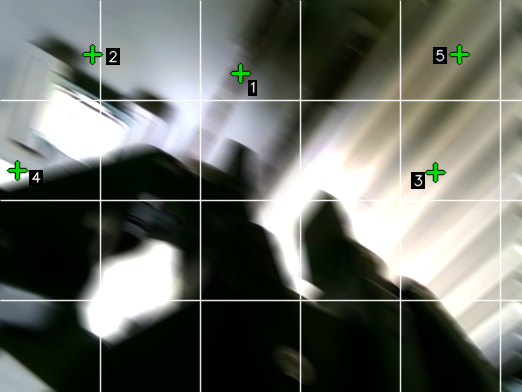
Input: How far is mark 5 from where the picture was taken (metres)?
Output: ~0.17 m
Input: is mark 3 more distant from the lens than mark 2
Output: Yes
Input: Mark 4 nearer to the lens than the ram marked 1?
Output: No
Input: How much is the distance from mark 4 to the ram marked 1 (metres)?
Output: ~0.14 m
